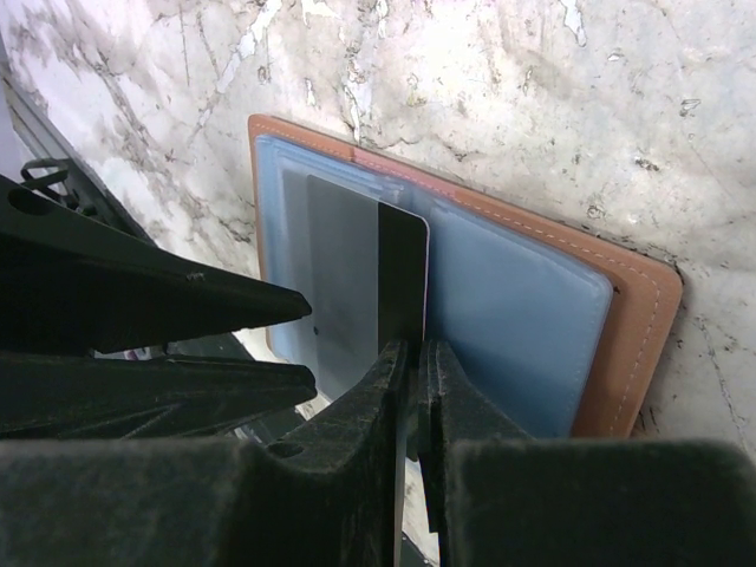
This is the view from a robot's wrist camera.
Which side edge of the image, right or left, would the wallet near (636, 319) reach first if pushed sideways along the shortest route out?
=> right
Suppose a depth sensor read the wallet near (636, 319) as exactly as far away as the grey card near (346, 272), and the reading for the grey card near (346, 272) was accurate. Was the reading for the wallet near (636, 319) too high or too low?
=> too high
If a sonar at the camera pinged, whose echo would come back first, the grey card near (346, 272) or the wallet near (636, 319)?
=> the wallet
